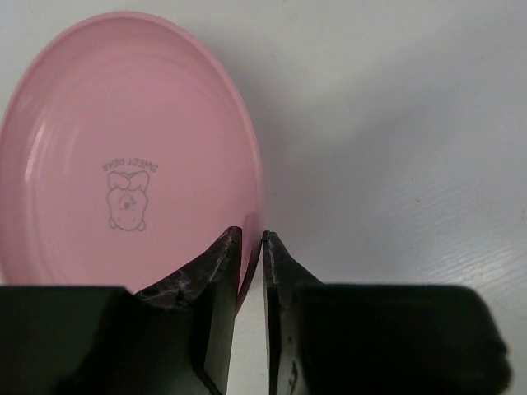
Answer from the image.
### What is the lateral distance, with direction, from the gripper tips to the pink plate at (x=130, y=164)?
left: 0.078 metres

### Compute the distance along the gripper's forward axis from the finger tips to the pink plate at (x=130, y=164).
0.064 metres

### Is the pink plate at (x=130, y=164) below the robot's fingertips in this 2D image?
no

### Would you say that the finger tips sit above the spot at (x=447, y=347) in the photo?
yes

